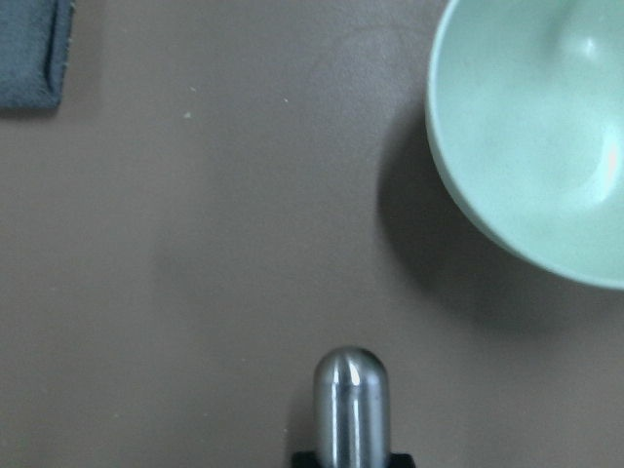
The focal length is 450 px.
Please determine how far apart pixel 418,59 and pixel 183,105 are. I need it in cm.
That's roughly 11.4 centimetres.
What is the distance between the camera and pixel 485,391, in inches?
Depth: 8.0 inches.
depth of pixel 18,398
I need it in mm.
Somewhere near 203 millimetres.
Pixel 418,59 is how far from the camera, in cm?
Roughly 21.5 centimetres.
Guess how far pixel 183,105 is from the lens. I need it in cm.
About 21.4 centimetres.
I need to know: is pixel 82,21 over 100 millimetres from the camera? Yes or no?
yes
